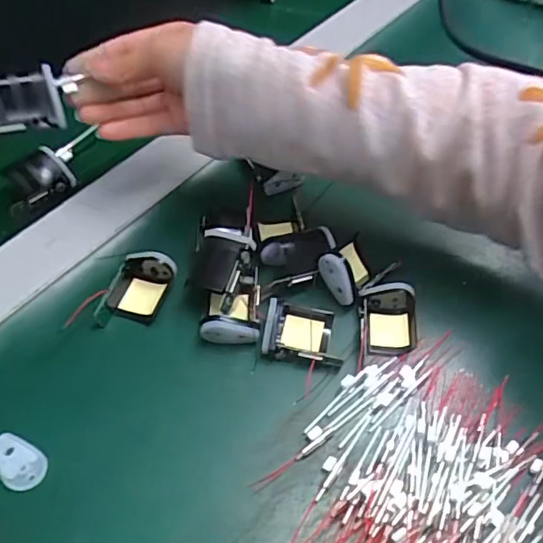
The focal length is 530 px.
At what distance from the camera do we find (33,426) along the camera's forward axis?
30.4 cm

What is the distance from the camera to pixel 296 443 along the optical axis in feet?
0.978

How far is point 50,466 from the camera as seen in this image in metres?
0.293

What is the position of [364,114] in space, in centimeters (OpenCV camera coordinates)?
(5.3, -8.6, 30.7)

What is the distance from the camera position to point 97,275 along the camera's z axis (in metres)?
0.349

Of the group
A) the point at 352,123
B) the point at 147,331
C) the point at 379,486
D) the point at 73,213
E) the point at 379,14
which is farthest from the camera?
the point at 379,14

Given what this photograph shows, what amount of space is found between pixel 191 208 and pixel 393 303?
0.539 ft

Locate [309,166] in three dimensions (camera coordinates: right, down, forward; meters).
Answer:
(0.025, -0.065, 0.347)

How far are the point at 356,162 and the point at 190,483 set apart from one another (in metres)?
0.211

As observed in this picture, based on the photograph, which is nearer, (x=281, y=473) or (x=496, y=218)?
(x=281, y=473)

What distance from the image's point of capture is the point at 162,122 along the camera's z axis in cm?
36.5

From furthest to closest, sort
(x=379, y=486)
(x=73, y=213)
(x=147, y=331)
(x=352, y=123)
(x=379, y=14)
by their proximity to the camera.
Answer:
(x=379, y=14) → (x=73, y=213) → (x=147, y=331) → (x=352, y=123) → (x=379, y=486)

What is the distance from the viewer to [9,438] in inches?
11.60

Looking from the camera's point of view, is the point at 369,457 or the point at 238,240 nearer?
the point at 369,457

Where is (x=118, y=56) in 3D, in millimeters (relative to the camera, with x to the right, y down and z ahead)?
(-94, -131, 353)

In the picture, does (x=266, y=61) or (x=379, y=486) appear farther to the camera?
(x=266, y=61)

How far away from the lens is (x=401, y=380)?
0.320m

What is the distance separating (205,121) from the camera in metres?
0.331

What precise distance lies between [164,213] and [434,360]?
0.701 ft

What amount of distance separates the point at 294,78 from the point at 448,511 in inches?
9.79

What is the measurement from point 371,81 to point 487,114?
0.067 metres

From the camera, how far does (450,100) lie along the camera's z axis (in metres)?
0.305

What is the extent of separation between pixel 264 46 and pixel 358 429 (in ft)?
0.741
